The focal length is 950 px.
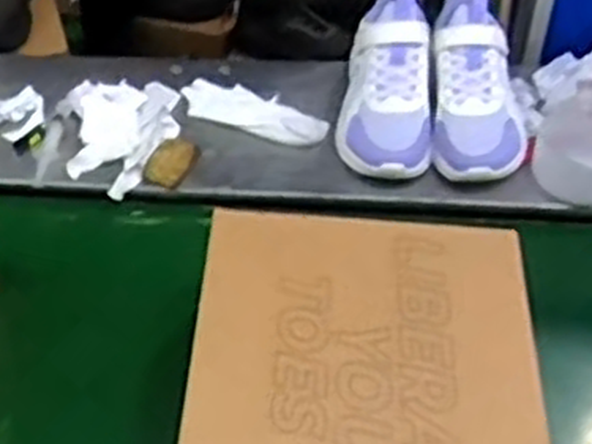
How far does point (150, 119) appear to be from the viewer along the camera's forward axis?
105.1 centimetres

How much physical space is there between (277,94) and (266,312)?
0.40m

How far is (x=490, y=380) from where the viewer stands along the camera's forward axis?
0.74 meters

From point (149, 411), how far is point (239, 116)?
0.41 m

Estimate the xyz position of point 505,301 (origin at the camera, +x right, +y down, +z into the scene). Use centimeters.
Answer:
(16.1, 6.1, 78.3)

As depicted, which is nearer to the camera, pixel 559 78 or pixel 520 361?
pixel 520 361

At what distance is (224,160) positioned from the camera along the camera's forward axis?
1036mm

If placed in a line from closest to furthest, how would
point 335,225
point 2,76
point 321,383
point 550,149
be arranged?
point 321,383 → point 335,225 → point 550,149 → point 2,76

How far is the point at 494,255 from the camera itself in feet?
2.66

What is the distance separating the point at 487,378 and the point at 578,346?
20.9 centimetres

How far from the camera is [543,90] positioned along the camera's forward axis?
1.05 m

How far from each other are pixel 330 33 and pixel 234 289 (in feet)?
4.50

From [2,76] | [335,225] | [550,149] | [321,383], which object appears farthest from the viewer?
[2,76]

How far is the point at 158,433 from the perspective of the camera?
756 millimetres

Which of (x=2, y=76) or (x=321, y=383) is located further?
(x=2, y=76)

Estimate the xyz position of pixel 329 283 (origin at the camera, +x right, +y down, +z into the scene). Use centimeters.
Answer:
(2.4, 4.9, 78.7)

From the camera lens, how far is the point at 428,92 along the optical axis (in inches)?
39.72

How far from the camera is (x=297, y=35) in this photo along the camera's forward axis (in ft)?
6.81

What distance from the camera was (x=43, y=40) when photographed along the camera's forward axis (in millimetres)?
1356

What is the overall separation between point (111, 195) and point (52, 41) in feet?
1.49

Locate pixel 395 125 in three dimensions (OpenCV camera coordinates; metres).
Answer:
(0.098, -0.100, 0.996)

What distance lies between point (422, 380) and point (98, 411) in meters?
0.26

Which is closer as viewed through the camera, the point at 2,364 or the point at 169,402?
the point at 169,402
